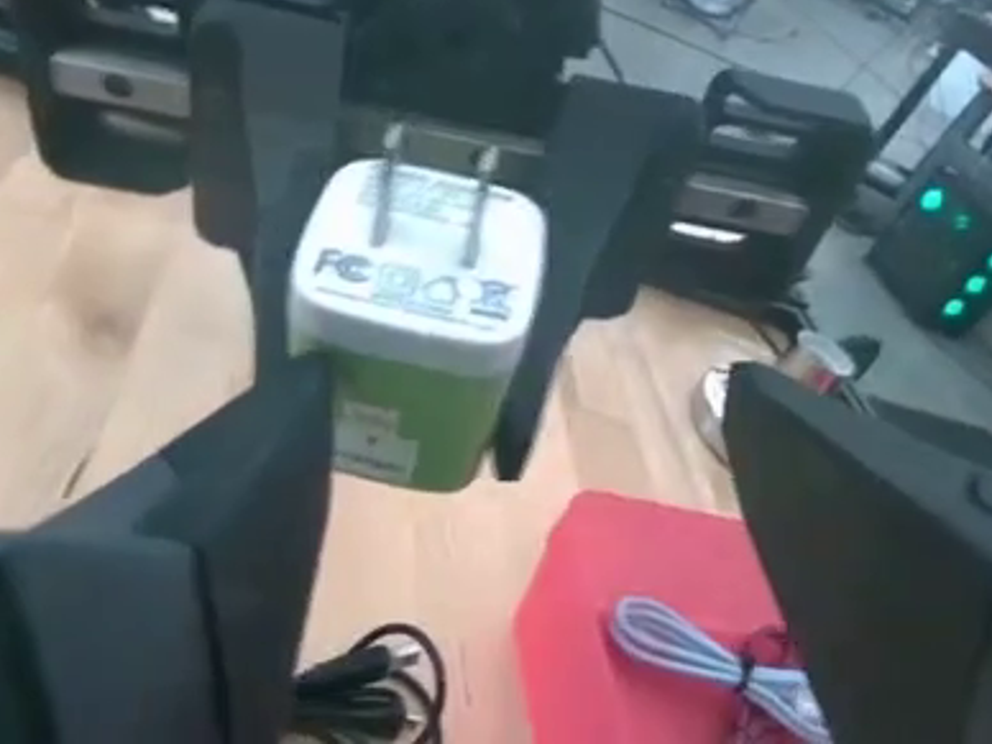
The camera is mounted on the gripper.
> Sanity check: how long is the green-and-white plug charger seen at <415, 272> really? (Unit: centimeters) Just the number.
4.7
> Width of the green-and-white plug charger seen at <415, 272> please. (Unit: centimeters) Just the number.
3.1
